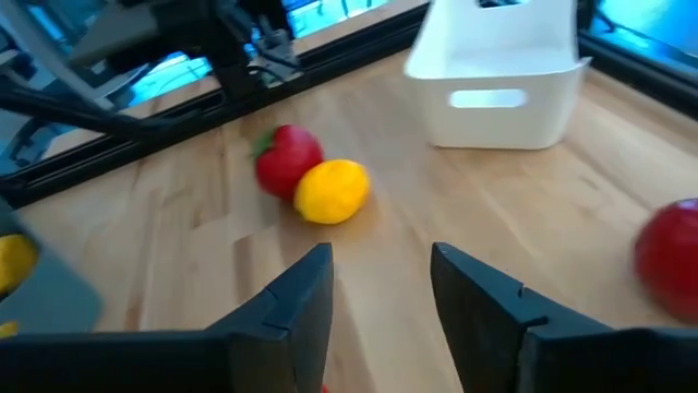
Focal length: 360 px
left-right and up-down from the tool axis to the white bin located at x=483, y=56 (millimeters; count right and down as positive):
[143, -65]
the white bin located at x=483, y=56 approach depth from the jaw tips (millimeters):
362
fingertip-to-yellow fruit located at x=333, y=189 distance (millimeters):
186
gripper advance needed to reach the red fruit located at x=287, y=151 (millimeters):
210
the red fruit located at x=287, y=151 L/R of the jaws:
left
